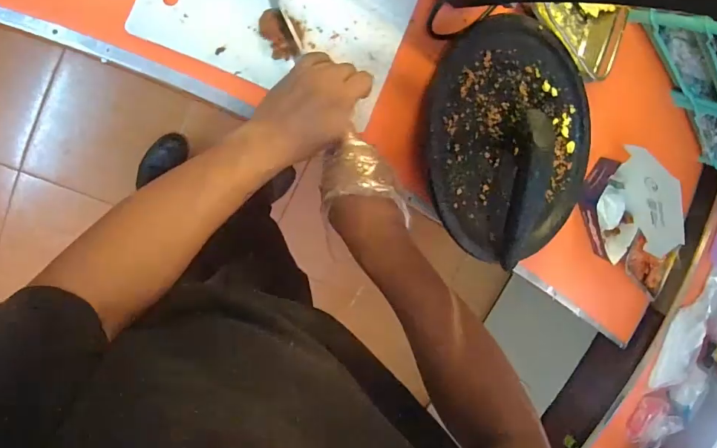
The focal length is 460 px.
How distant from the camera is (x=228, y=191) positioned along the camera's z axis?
1.201ft

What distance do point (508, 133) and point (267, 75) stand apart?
1.143 feet

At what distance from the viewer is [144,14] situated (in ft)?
1.288

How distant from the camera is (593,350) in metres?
1.357

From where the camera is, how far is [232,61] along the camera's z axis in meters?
0.452

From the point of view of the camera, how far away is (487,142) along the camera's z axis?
614mm

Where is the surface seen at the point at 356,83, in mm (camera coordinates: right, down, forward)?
(4, -139, 441)

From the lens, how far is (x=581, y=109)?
67.0cm

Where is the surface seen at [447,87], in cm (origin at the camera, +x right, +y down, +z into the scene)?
(11.7, -16.8, 54.6)

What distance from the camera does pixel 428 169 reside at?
55.6cm

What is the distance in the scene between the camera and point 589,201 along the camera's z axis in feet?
2.501

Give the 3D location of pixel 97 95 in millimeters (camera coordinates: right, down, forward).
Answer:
(-675, -367, 1044)

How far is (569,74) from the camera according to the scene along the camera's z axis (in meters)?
0.646
